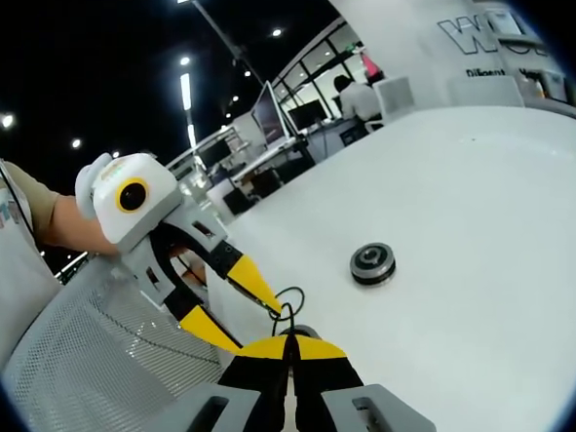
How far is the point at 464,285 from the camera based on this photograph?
0.11 metres

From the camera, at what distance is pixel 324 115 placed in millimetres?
2381

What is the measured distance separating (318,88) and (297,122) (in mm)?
1722

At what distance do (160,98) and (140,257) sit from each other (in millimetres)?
3342

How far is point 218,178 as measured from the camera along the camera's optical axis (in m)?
3.38

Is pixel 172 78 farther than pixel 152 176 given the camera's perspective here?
Yes

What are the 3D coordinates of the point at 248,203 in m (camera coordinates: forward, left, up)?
(3.314, 0.649, 0.210)

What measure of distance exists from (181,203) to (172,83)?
3179 mm

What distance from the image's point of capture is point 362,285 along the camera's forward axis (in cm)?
17.2

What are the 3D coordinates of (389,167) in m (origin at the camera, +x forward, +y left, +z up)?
(0.374, -0.203, 0.102)

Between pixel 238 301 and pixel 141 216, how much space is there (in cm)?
16.4

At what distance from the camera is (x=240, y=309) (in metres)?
0.23

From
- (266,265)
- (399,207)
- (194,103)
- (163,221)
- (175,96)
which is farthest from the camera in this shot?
(194,103)

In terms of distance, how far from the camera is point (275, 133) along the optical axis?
2.450 ft

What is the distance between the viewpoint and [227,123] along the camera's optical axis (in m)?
4.62

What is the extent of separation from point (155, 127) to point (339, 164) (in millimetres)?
3706

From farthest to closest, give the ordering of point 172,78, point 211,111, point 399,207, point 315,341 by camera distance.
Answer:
point 211,111
point 172,78
point 399,207
point 315,341

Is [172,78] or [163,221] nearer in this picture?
[163,221]

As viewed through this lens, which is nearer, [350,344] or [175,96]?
[350,344]

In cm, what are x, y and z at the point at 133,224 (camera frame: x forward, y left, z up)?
(12.8, 12.1, -0.4)

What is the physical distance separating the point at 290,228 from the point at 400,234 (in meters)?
0.19

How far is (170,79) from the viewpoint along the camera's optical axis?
6.721 ft

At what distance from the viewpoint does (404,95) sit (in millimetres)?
1325
